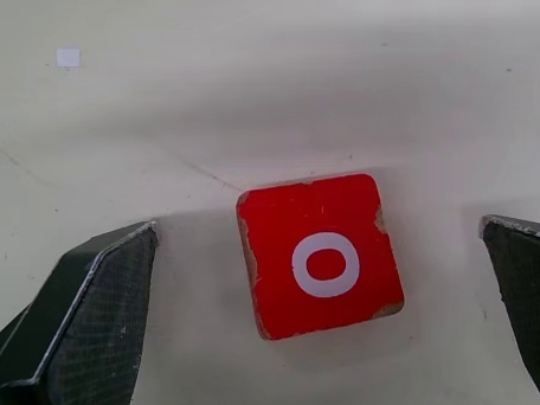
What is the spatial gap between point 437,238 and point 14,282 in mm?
92

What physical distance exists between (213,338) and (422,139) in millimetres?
68

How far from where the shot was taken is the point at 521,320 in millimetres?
84

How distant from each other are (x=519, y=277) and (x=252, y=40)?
0.081m

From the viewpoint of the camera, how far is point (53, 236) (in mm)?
101

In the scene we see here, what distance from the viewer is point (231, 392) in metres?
0.093

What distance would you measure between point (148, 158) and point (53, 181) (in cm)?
2.1

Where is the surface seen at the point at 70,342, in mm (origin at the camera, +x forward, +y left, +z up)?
(63, 27, -19)

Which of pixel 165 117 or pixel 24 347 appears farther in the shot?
pixel 165 117

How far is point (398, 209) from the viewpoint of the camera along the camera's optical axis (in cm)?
10.7

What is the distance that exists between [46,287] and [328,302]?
5.1cm

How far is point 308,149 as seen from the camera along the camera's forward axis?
110mm

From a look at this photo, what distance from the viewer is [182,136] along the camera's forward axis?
10.9 cm

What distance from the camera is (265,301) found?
93 mm

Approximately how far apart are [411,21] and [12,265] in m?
0.113

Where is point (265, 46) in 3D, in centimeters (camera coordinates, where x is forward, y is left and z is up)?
(11.7, 0.1, 3.9)

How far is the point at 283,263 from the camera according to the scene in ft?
0.311

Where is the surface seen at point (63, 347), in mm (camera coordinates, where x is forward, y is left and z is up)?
(61, 27, -19)

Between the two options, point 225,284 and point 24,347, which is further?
point 225,284

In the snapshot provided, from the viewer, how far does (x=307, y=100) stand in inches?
4.48

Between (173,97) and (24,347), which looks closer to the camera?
(24,347)
